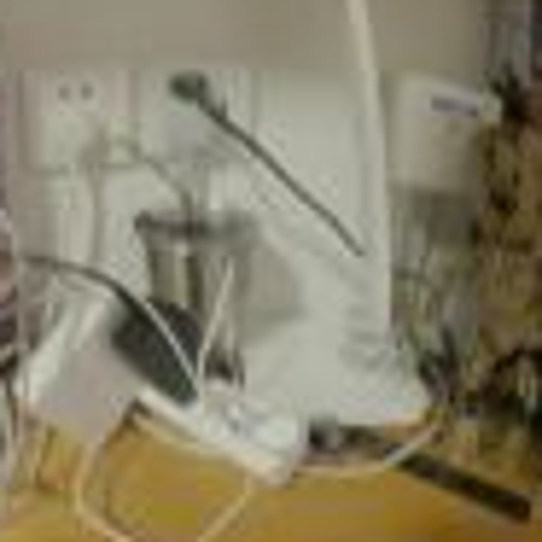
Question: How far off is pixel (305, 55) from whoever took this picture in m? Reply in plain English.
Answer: Measured from the camera, pixel (305, 55) is 0.389 m away.

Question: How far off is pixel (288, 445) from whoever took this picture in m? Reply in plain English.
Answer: Measured from the camera, pixel (288, 445) is 0.287 m away.

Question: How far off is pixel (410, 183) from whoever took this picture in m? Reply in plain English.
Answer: Measured from the camera, pixel (410, 183) is 0.389 m away.

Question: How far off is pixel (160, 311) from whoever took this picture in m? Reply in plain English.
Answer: Measured from the camera, pixel (160, 311) is 0.299 m away.

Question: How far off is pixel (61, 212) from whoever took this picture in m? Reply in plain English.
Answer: Measured from the camera, pixel (61, 212) is 0.410 m away.

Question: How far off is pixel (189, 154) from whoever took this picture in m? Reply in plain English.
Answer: Measured from the camera, pixel (189, 154) is 0.406 m away.

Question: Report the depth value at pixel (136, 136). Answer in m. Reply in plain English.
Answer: The distance from the camera to pixel (136, 136) is 0.396 m.

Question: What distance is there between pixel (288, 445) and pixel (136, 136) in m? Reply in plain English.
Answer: Measured in 3D, the distance from pixel (288, 445) to pixel (136, 136) is 0.266 m.

